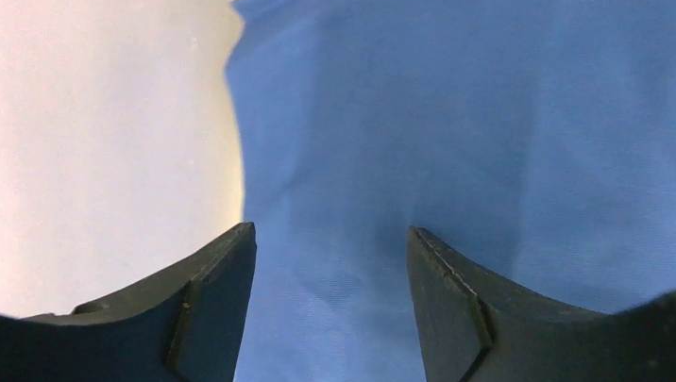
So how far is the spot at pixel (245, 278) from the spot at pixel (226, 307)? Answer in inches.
0.9 in
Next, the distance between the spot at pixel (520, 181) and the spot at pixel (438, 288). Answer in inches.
1.9 in
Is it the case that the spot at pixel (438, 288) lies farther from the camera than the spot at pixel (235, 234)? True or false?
false
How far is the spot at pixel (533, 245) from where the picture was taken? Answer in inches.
5.1 in
